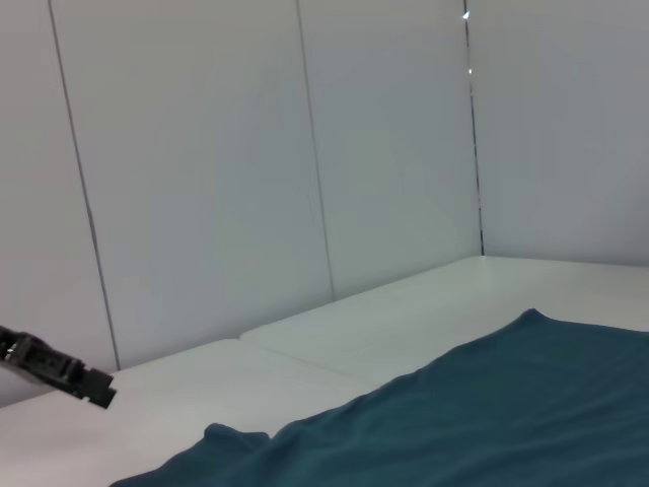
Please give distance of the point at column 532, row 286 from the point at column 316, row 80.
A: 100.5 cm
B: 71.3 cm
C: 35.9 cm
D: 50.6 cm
D

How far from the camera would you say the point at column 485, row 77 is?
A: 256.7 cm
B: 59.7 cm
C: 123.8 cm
C

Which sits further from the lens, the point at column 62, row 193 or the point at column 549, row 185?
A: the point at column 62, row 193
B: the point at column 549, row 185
B

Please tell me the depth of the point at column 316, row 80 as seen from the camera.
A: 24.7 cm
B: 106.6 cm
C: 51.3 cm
B

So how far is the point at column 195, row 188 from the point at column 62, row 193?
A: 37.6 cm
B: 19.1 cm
B

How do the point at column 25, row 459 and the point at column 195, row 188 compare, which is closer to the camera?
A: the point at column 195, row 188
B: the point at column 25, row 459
B

